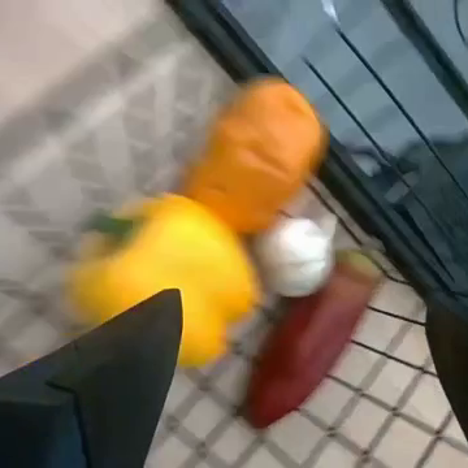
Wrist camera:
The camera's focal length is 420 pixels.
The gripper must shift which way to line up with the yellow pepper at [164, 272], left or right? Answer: left
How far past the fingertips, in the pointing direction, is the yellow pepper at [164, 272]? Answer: 6.4 cm
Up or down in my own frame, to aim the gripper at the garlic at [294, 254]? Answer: down
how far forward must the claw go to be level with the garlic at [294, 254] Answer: 11.2 cm
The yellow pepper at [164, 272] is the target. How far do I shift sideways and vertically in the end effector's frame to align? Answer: 5.6 cm left and 2.1 cm down
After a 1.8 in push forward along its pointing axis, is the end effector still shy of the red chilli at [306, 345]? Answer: yes
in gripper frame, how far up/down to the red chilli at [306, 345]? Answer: 8.9 cm down
